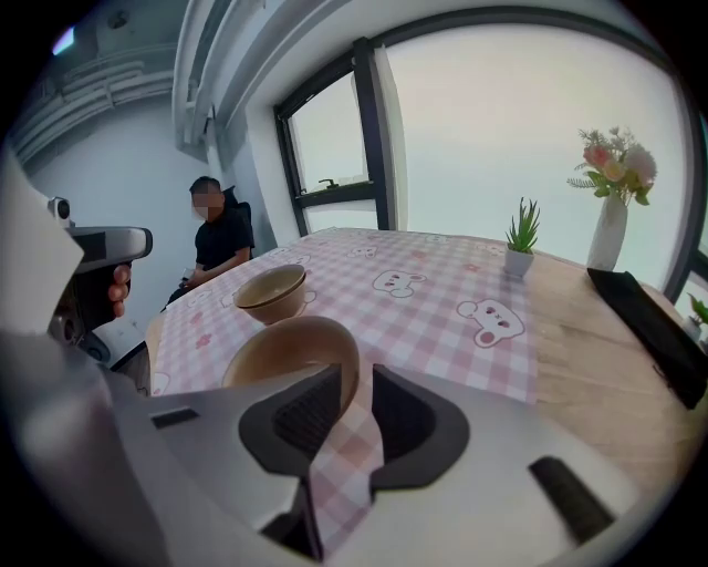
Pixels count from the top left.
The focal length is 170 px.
In the comparison between the spot at pixel (278, 172) and the spot at pixel (233, 315), the closer to the camera is the spot at pixel (233, 315).
The distance from the camera to the spot at pixel (455, 146) is 0.583 m.
Between the spot at pixel (324, 256) and the spot at pixel (454, 217), the distance is 0.714 m.
The distance from the spot at pixel (278, 172) to the spot at pixel (455, 146) is 1.349 m.
Out of the spot at pixel (376, 224) and the spot at pixel (454, 217), the one further from the camera is the spot at pixel (376, 224).
